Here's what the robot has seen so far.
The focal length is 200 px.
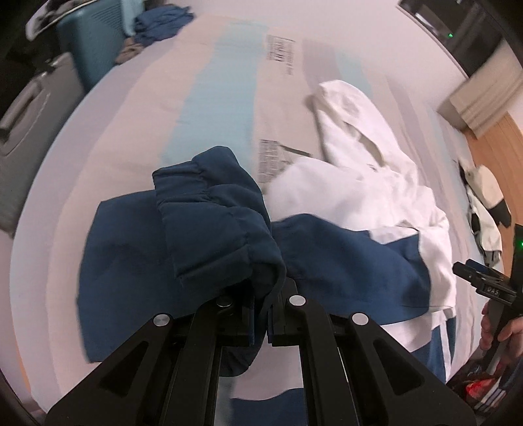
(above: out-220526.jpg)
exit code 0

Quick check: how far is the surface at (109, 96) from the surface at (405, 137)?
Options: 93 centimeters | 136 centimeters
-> 93 centimeters
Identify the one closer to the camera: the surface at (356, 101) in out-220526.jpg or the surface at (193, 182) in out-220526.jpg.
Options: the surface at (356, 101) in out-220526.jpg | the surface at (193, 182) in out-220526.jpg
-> the surface at (193, 182) in out-220526.jpg
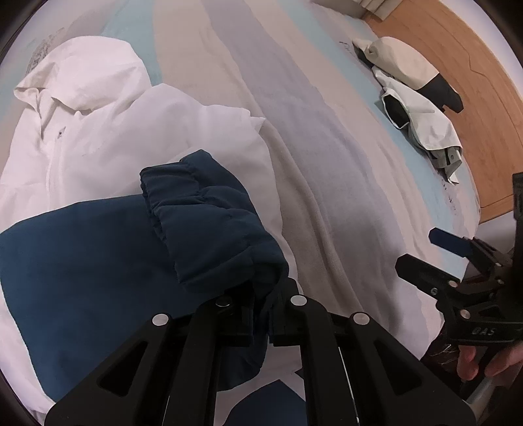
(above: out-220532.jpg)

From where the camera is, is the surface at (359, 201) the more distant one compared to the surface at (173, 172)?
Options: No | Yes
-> Yes
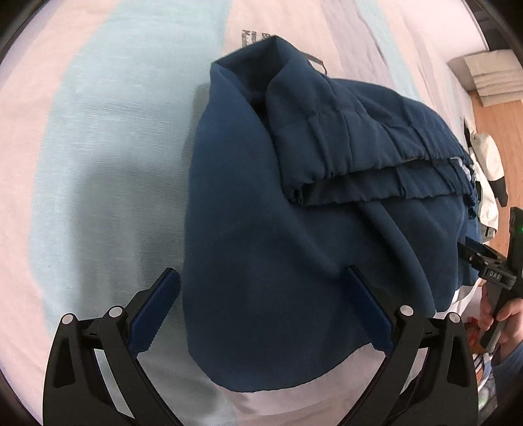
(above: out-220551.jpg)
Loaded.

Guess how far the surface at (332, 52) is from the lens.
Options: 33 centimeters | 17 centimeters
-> 17 centimeters
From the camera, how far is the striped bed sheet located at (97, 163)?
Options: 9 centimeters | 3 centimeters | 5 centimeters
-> 9 centimeters
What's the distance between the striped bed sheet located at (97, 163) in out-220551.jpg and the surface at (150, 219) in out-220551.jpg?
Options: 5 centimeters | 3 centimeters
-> 5 centimeters
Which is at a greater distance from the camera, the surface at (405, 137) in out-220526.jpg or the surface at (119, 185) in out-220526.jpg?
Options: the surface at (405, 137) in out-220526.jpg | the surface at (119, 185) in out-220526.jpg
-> the surface at (405, 137) in out-220526.jpg
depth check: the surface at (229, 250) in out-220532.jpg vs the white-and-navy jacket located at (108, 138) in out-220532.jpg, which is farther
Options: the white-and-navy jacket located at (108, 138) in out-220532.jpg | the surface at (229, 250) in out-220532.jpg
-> the white-and-navy jacket located at (108, 138) in out-220532.jpg
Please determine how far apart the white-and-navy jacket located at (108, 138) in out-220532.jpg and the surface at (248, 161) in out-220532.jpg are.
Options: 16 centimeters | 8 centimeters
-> 16 centimeters
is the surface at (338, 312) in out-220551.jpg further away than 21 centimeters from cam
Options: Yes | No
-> No
